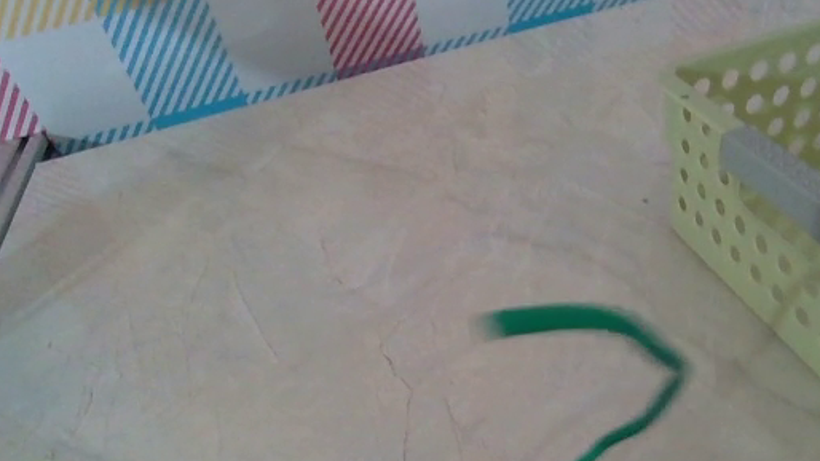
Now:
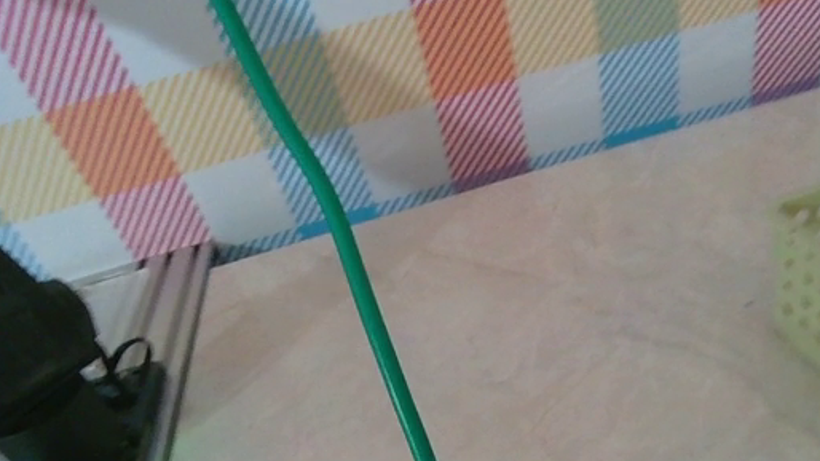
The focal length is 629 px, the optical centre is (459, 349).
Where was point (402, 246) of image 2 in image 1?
[263, 138]
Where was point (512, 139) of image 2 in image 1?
[403, 21]
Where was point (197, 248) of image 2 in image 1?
[24, 140]
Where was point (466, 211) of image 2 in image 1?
[342, 100]
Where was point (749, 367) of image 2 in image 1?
[636, 272]
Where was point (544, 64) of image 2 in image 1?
out of view
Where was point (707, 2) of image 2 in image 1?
out of view
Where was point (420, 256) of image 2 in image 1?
[282, 149]
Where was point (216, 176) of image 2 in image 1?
[37, 49]
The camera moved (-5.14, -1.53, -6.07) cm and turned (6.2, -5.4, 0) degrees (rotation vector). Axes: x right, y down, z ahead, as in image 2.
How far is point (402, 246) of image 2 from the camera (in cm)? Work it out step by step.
Same point in image 1: (263, 138)
Lens distortion: small
With the camera's turn undone = (263, 138) rotated by (-6.2, 5.4, 0) degrees = (331, 215)
Shift in x = 331 - 402 = -71 px
Pixels from centre = 331 - 459 = -128 px
Depth = (focal length · move right - pixels from centre · move ahead) / shift = (629 · (-5.14) - (-128) · (-6.07)) / (-71) = (-3233.06 - 776.96) / (-71) = -4010.02 / (-71) = 56.5 cm
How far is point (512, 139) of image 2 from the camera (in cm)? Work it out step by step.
Same point in image 1: (403, 21)
Lens distortion: small
With the camera's turn undone = (403, 21) rotated by (-6.2, 5.4, 0) degrees = (464, 104)
Shift in x = 464 - 512 = -48 px
Pixels from centre = 464 - 459 = 5 px
Depth = (focal length · move right - pixels from centre · move ahead) / shift = (629 · (-5.14) - 5 · (-6.07)) / (-48) = (-3233.06 - (-30.35)) / (-48) = -3202.71 / (-48) = 66.7 cm
